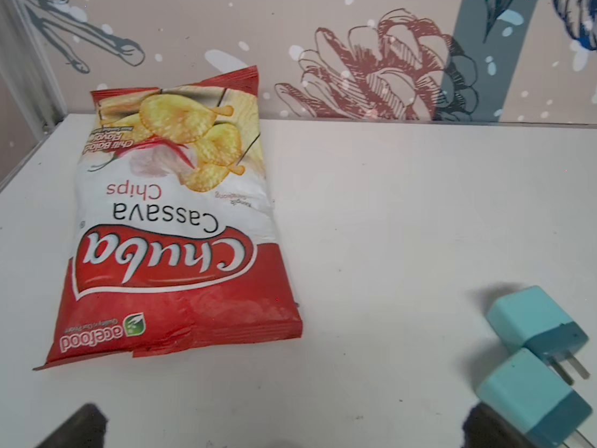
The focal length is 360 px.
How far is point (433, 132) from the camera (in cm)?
44.9
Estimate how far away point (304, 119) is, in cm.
52.2
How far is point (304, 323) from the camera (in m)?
0.28
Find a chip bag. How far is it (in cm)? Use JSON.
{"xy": [181, 234], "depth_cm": 29.4}
